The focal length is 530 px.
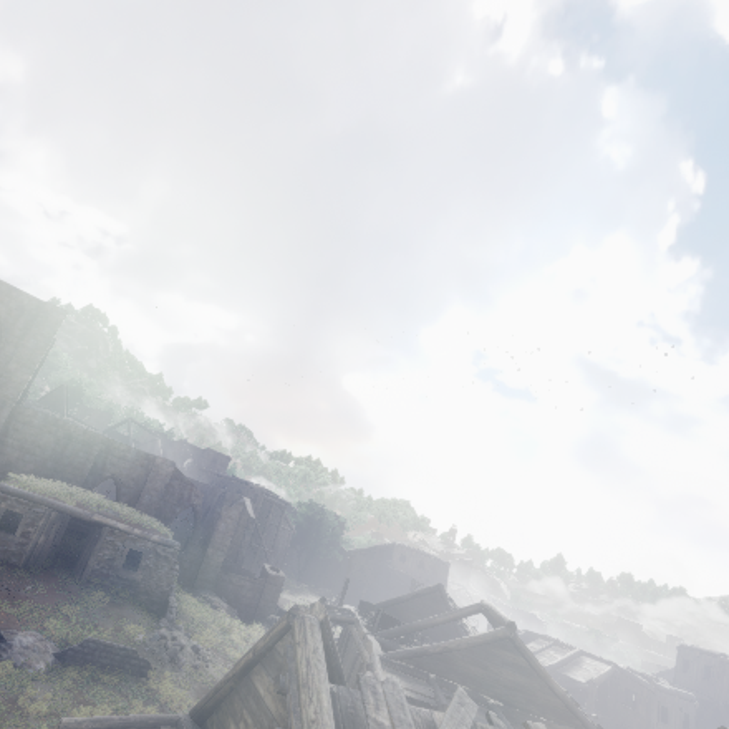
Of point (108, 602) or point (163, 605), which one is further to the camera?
point (163, 605)

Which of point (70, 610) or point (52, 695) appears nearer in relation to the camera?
point (52, 695)

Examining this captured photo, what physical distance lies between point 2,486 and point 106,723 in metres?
14.9

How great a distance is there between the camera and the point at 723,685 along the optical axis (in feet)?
133

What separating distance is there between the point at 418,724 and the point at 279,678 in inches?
86.3

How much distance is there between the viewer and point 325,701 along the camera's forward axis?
23.8 feet

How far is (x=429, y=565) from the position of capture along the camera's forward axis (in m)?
68.3

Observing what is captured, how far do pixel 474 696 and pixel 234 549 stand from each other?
85.5ft

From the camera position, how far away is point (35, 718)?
46.4 ft

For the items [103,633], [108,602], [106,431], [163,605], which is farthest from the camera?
[106,431]

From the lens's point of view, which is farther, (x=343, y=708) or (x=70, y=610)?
(x=70, y=610)

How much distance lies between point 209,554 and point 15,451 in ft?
43.2

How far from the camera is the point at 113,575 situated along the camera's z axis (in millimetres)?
23037

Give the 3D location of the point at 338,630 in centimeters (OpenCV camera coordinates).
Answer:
(-253, 2253, 4643)

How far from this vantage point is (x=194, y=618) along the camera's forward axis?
25446 millimetres

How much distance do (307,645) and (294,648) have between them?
260 mm

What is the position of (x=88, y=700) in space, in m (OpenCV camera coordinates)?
(-8.58, 10.32, 16.05)

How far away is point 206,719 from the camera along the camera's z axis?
1084 centimetres

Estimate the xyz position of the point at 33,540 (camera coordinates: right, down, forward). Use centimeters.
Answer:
(-1411, 748, 2150)

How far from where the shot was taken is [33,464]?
28.6 m

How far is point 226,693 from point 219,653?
15.2 metres

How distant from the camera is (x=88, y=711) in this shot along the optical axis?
15120 mm

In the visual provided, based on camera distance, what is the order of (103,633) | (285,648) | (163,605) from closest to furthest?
(285,648) → (103,633) → (163,605)
